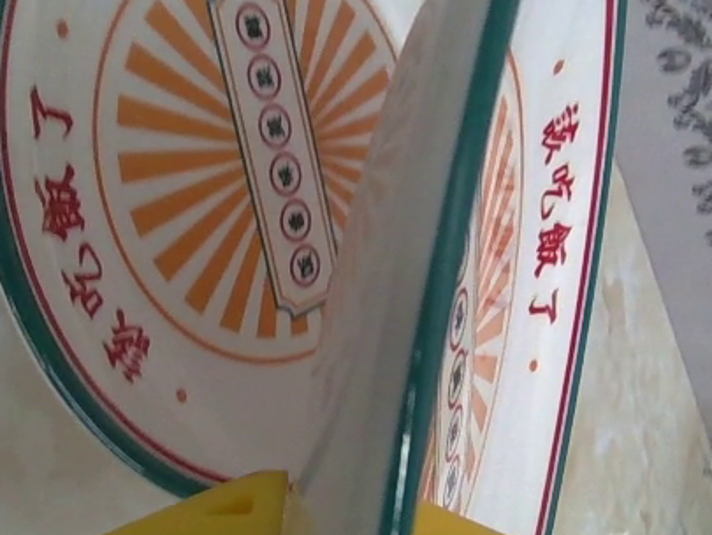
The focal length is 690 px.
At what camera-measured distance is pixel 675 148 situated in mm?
376

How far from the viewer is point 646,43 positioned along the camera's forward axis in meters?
0.340

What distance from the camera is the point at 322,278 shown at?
21.6 centimetres

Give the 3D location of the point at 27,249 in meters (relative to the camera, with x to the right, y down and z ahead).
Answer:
(-0.067, -0.004, 0.137)

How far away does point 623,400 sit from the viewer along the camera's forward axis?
1.371 ft

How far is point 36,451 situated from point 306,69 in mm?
130

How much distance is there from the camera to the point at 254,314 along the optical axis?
19.6cm

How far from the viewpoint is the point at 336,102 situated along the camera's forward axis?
21.8 centimetres

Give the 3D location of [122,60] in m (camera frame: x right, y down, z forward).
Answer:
(-0.057, -0.050, 0.163)

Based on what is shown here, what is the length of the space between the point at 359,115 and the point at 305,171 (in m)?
0.031

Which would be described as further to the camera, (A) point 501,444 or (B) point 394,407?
(A) point 501,444

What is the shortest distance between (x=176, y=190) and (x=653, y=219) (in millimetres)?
327

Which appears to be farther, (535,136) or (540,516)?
(540,516)

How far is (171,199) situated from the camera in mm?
174

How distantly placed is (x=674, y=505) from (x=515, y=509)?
361 millimetres

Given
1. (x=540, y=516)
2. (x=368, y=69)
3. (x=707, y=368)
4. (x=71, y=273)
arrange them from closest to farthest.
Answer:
(x=71, y=273)
(x=540, y=516)
(x=368, y=69)
(x=707, y=368)

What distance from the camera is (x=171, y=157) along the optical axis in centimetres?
17.4

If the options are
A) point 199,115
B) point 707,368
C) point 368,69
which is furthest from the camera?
point 707,368

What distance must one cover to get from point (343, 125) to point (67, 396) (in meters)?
0.122

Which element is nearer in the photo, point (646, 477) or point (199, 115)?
point (199, 115)

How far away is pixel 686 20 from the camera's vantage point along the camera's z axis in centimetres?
32.4

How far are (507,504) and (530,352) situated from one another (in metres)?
0.041

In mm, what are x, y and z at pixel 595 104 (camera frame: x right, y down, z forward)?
(59, -40, 175)
